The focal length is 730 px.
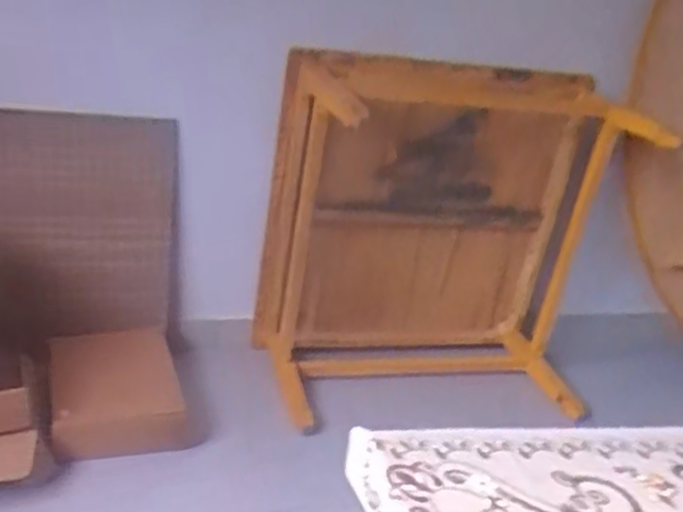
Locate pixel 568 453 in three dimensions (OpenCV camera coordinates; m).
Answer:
(0.220, 0.191, 0.717)

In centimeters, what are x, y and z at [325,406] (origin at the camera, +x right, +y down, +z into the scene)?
(-4.1, 37.5, 181.3)

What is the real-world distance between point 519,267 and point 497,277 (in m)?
0.061

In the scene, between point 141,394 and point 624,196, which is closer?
point 141,394

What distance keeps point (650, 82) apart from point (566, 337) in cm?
74.0

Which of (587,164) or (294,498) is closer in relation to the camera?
(294,498)

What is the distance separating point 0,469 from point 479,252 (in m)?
1.194

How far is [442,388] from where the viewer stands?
1853mm

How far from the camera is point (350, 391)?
1.808 meters

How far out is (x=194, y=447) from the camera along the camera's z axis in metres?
1.450

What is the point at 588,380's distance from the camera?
7.280ft

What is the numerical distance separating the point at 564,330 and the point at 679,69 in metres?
0.748

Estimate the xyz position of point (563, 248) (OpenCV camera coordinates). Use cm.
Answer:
(55.0, -1.8, 183.6)

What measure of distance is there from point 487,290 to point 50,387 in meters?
1.106

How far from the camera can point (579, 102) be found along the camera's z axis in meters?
1.758

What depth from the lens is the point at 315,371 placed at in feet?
5.856

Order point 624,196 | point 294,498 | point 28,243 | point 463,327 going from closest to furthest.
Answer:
point 294,498 < point 28,243 < point 624,196 < point 463,327

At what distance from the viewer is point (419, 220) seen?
1.811 m

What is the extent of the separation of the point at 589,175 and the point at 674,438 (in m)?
1.061

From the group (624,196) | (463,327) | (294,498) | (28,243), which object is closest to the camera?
(294,498)

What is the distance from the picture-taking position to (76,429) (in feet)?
4.617

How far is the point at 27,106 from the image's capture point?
1.407 m

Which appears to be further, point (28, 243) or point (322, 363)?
point (322, 363)
